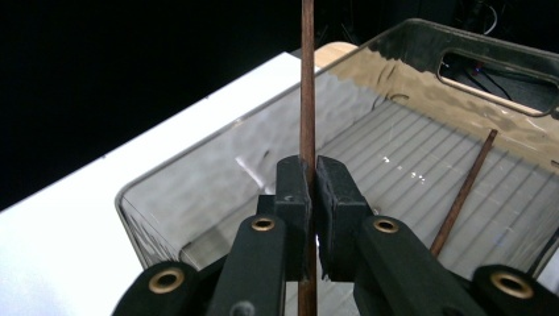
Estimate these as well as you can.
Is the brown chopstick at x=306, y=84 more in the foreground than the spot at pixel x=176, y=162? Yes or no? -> yes
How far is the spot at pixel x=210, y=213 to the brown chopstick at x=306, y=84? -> 138 millimeters
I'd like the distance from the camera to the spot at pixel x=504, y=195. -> 200 millimeters
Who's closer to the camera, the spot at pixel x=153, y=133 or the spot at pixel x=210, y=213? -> the spot at pixel x=210, y=213
